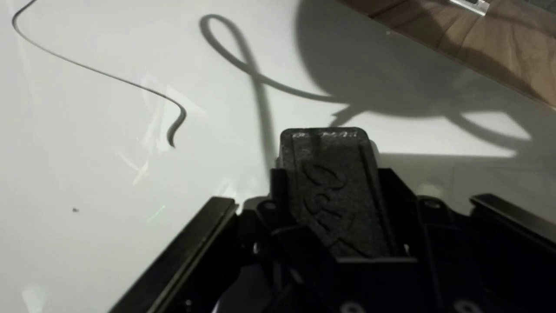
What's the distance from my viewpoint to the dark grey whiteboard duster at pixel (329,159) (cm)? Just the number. 16.8
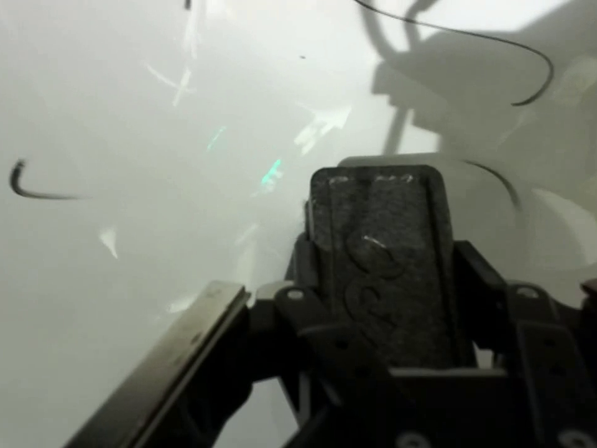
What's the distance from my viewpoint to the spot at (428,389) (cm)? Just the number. 9.1
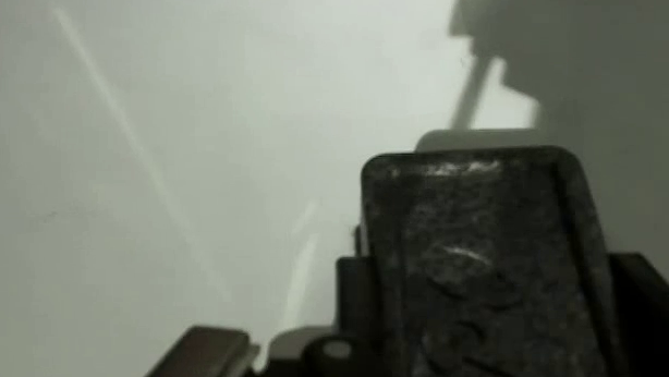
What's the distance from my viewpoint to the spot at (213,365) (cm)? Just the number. 11.4
